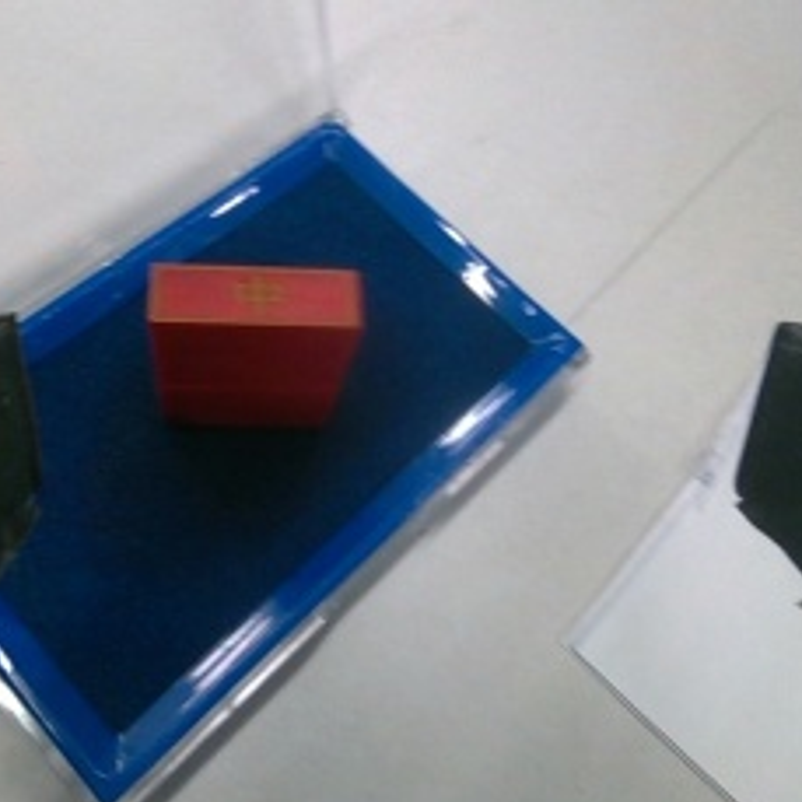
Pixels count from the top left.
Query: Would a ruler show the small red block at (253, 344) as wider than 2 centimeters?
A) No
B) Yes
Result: B)
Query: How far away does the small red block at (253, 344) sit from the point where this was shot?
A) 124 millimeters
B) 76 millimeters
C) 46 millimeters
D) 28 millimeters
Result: A)
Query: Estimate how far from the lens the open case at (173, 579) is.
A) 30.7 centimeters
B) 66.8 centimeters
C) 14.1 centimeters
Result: C)
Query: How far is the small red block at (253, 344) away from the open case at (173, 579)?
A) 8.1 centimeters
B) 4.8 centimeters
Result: B)
